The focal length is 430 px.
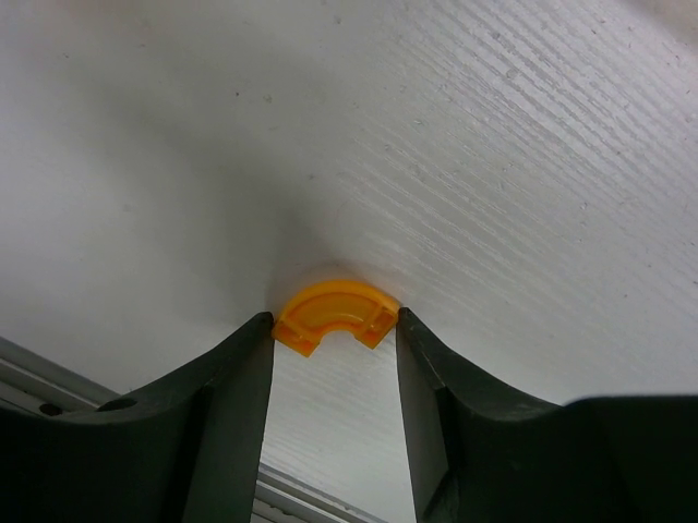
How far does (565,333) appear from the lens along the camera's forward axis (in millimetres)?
152

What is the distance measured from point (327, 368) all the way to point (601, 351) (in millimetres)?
99

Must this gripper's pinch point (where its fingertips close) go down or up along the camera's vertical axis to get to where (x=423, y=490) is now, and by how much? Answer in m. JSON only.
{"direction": "down", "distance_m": 0.031}

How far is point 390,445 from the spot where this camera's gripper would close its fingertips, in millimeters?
62

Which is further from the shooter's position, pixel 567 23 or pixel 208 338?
pixel 208 338

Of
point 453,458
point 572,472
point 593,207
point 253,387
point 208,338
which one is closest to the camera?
point 572,472

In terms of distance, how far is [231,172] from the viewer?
13.2 cm

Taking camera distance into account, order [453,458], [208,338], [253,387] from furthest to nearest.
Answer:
[208,338]
[253,387]
[453,458]

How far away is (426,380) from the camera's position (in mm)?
88

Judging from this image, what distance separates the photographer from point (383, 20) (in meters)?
0.116

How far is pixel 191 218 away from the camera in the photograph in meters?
0.138

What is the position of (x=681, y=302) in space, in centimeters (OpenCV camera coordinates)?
(11.3, 1.3, 14.6)

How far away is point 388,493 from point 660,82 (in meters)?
0.176

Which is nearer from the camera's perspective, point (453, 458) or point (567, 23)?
point (453, 458)

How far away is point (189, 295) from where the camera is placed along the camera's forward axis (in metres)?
0.148

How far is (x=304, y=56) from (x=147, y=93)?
0.047 m

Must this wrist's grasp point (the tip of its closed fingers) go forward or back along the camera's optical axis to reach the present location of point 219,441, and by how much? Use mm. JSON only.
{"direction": "back", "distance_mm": 63}

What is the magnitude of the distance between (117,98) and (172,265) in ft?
0.175

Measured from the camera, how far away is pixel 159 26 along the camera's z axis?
0.117 meters

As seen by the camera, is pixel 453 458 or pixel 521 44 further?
pixel 521 44

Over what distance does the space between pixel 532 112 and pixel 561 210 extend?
32 mm

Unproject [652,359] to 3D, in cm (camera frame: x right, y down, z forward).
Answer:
(11.0, 3.4, 15.5)

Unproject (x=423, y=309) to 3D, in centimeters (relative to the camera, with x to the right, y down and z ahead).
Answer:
(2.5, 1.6, 14.9)

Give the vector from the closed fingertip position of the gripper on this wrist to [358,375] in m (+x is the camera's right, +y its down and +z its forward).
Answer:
(0.008, 0.022, 0.011)

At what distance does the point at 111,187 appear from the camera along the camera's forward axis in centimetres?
13.4

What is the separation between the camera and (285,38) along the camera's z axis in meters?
0.118

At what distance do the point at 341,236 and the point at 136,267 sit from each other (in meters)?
0.070
